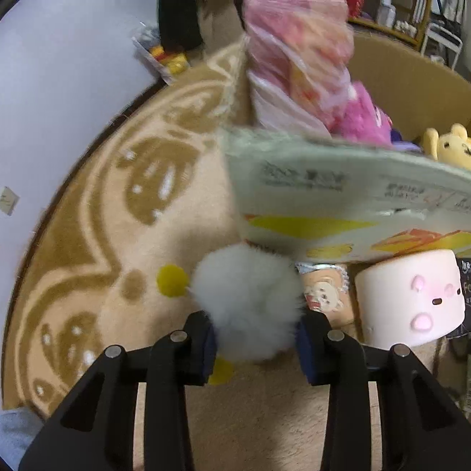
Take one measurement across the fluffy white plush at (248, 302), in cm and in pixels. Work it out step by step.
True size ≈ 4.5 cm
Opposite edges: (210, 320), (300, 278)
Size in the image = √((300 − 210)² + (320 − 278)²) = 99 px
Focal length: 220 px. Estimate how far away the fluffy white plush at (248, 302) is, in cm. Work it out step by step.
Distance = focal length × true size / size in the image = 220 × 4.5 / 99 = 10.0 cm
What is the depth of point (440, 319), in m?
0.083
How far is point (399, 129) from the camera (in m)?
0.178
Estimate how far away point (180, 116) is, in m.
0.228
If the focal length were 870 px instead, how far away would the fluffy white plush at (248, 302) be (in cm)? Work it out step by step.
Distance = focal length × true size / size in the image = 870 × 4.5 / 99 = 39.5 cm
